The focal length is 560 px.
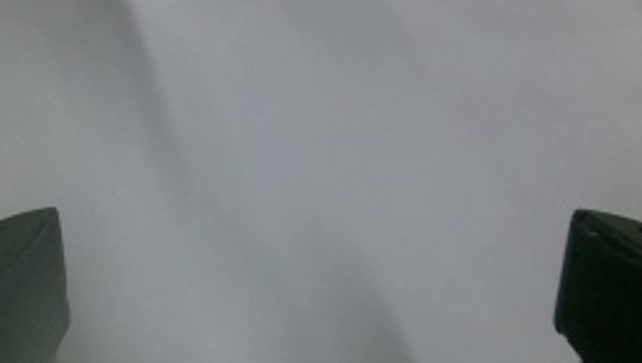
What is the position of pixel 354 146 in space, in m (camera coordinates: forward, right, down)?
(0.194, 0.011, -0.012)

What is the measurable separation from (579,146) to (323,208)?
89mm

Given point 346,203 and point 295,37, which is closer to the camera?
point 346,203

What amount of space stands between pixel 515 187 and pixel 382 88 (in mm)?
58

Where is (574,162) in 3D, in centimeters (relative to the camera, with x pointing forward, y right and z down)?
(19.4, 8.3, -0.6)

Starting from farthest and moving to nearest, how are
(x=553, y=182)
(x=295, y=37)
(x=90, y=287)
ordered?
(x=295, y=37) → (x=553, y=182) → (x=90, y=287)

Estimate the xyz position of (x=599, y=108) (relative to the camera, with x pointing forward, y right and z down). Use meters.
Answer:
(0.204, 0.096, -0.025)

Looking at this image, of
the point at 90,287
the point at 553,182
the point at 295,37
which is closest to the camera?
the point at 90,287

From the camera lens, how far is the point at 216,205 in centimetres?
18.2

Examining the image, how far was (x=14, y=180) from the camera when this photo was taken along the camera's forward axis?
183mm

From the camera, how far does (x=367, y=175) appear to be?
18.9 centimetres

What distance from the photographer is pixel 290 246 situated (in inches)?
6.91

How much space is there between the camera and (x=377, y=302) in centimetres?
16.8

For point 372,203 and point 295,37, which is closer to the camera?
point 372,203

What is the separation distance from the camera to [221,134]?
19.5 centimetres

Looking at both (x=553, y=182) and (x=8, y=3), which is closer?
(x=553, y=182)

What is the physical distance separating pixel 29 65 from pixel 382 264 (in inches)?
6.11

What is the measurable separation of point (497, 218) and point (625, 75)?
0.257 feet

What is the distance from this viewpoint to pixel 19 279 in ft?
0.24

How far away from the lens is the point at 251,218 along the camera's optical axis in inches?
7.09

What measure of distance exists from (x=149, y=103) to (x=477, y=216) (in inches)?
4.76

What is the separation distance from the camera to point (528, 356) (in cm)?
16.2
